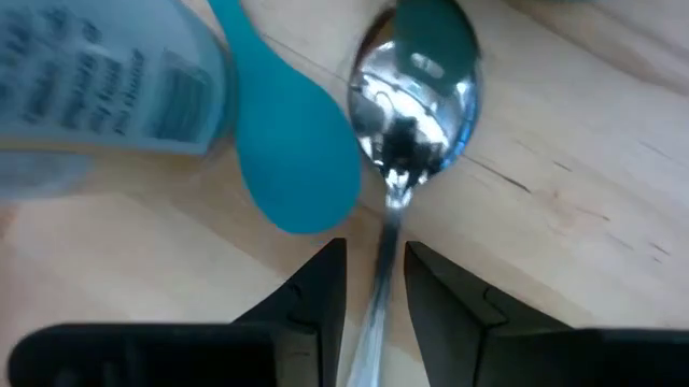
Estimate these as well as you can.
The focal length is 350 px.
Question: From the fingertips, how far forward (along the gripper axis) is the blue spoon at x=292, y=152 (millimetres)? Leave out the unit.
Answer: 14

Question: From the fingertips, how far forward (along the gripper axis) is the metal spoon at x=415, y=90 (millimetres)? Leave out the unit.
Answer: 16

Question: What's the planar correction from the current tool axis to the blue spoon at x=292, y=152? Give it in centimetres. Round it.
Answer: 3 to the left, 3 up

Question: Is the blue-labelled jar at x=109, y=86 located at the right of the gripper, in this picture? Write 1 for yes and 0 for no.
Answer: 0

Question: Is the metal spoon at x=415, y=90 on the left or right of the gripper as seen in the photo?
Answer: right

